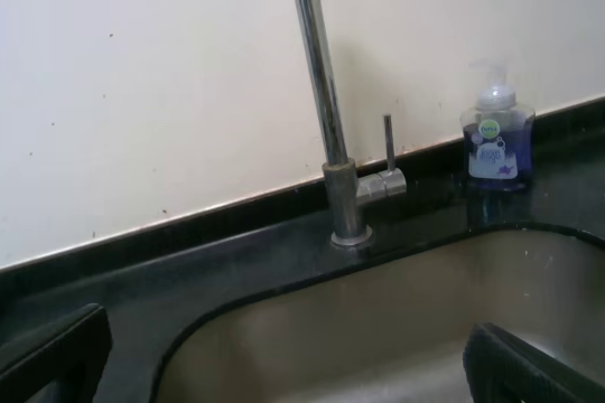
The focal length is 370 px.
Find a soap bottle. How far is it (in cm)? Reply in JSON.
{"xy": [496, 122], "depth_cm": 46.9}
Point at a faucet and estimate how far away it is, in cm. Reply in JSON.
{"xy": [352, 190], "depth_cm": 42.0}
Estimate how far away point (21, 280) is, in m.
0.492
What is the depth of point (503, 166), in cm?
48.2
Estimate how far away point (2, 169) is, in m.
0.457
